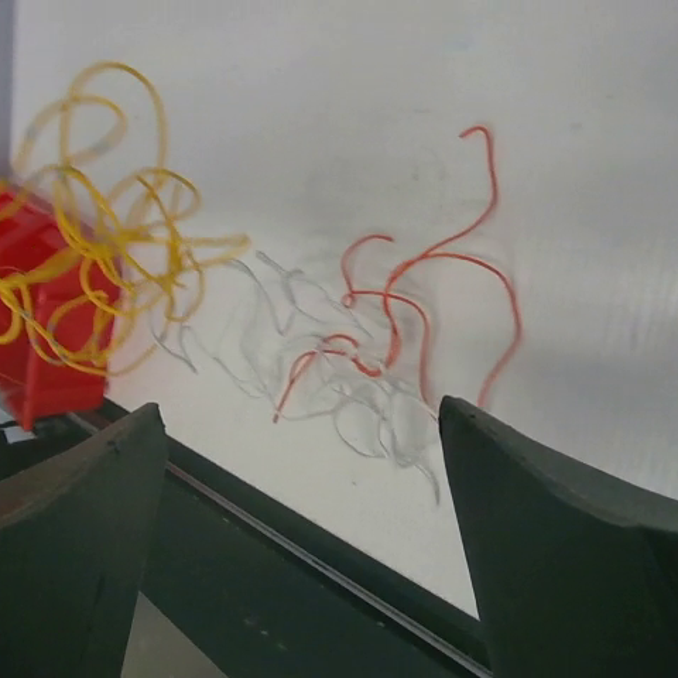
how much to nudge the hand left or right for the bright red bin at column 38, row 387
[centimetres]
24.2 cm to the left
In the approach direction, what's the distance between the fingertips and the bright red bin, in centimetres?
20.5 cm
